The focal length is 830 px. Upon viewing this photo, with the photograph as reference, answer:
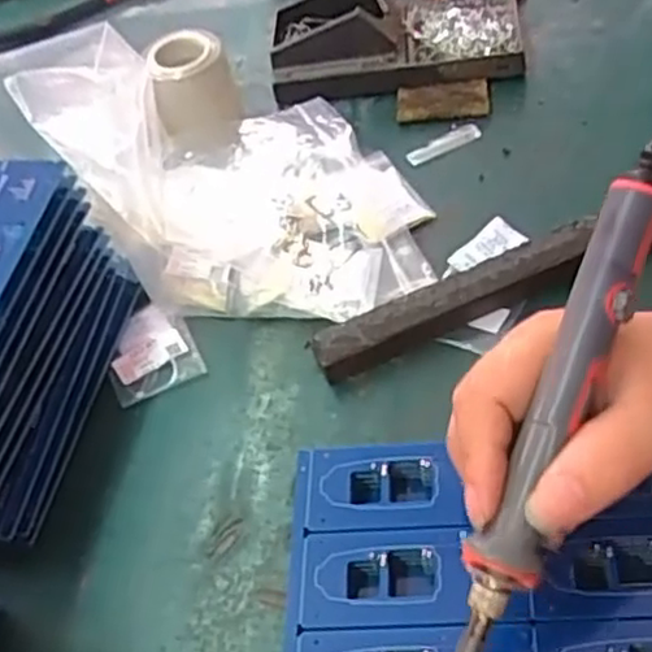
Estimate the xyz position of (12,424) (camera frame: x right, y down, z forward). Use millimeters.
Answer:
(-139, 44, 382)

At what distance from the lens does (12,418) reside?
1.253 feet

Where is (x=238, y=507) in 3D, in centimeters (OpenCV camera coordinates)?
(-4.0, 8.3, 38.0)

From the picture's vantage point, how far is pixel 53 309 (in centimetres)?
41.3

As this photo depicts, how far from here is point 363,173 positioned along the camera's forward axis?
0.482 m

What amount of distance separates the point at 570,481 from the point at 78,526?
0.238 m

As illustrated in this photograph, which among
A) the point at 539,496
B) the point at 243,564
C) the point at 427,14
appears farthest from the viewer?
the point at 427,14

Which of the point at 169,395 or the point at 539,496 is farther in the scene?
the point at 169,395

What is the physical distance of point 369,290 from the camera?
0.429m

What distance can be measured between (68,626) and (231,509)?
0.275 ft

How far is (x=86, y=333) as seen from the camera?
0.437 meters

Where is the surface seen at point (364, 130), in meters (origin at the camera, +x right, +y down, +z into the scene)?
(0.024, -0.118, 0.522)

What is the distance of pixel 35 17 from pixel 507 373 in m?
0.535

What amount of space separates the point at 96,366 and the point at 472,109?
0.267 metres

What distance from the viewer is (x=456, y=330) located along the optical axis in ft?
1.379

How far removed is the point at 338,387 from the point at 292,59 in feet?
0.783

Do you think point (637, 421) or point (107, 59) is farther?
point (107, 59)

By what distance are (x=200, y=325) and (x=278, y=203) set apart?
0.078m

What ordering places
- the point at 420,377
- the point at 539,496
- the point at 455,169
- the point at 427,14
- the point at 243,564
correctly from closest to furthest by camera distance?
the point at 539,496
the point at 243,564
the point at 420,377
the point at 455,169
the point at 427,14

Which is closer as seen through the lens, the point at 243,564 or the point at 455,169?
the point at 243,564

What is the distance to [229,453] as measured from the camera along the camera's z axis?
0.398 meters

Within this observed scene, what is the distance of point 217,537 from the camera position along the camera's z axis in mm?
373

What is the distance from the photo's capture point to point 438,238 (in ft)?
1.505
